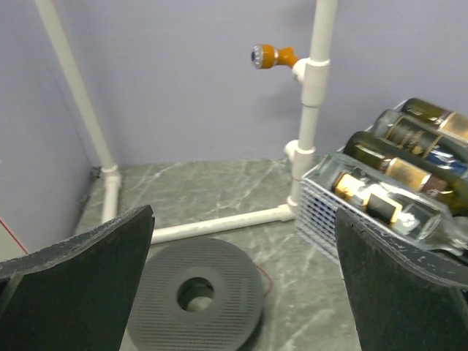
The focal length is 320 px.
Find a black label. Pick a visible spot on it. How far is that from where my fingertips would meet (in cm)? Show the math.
Where the fingertips would meet: pixel (242, 214), depth: about 14.9 cm
Black label: pixel (410, 135), depth: about 56.3 cm
Forward = object depth - fingertip depth = 56.3 - 14.9 = 41.4 cm
Right of the fingertips: about 28.3 cm
Down from the fingertips: about -9.3 cm
Straight-line distance = sqrt(forward^2 + right^2 + down^2) = sqrt(41.4^2 + 28.3^2 + (-9.3)^2) = 51.0 cm
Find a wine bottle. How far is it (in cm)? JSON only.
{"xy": [408, 216], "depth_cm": 43.8}
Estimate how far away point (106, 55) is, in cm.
61.4
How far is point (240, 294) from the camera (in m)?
0.459
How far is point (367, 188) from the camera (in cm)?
46.6
